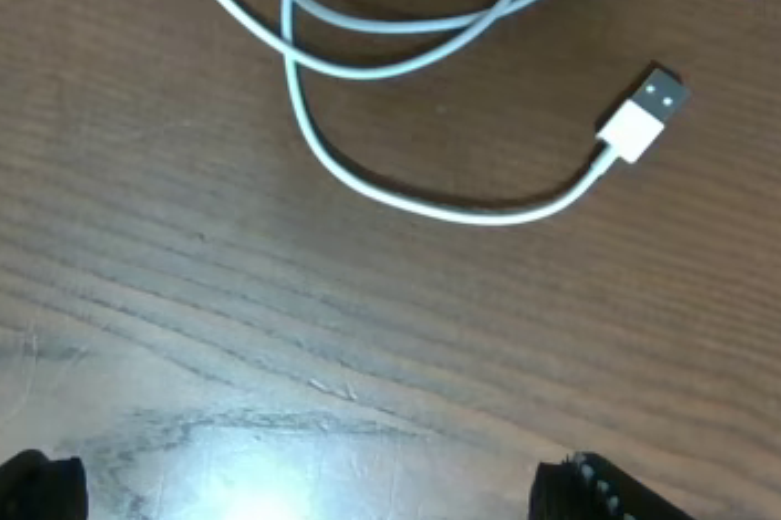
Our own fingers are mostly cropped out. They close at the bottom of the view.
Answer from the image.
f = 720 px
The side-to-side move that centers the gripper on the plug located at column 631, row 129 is 0.094 m to the right.
